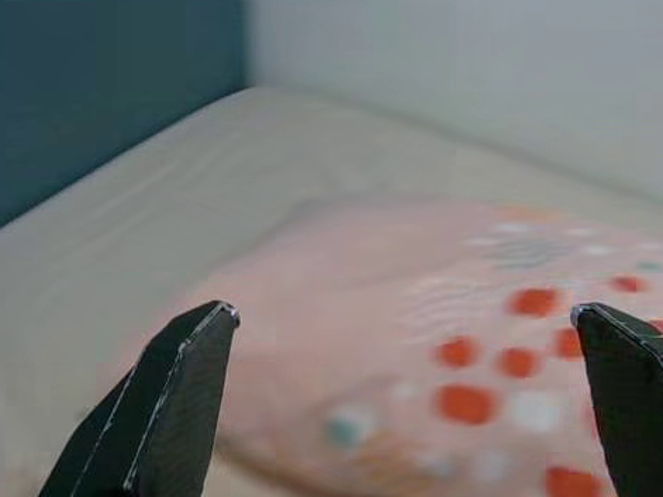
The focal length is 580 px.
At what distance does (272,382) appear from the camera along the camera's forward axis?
1.339 feet

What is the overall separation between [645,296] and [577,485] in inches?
5.13

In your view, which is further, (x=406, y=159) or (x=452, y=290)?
(x=406, y=159)

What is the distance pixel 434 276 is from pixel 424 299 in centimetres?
2.3

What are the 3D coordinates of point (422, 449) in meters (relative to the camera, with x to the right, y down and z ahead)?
(0.055, 0.120, 0.341)

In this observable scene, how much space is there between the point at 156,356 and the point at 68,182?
847mm

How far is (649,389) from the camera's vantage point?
0.081 meters

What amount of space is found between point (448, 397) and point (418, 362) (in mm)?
31

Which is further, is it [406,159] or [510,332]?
[406,159]

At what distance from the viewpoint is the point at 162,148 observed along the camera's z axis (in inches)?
35.03

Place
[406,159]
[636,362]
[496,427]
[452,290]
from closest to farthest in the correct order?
1. [636,362]
2. [496,427]
3. [452,290]
4. [406,159]

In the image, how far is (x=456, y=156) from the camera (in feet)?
2.976

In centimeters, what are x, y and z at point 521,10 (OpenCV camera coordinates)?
(28.1, -35.2, 82.9)

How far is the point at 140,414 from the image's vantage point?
7.6 cm

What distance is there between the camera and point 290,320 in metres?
0.420

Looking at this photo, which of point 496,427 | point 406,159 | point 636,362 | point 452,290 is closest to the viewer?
point 636,362

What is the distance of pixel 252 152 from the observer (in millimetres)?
887

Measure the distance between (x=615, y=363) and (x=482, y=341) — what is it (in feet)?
0.876

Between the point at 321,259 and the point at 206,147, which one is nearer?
the point at 321,259

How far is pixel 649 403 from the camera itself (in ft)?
0.267

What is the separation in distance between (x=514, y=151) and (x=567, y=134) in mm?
91

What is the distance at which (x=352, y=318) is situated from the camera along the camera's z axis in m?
0.402

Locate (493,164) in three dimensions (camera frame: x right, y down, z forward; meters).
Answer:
(0.258, -0.135, 0.901)
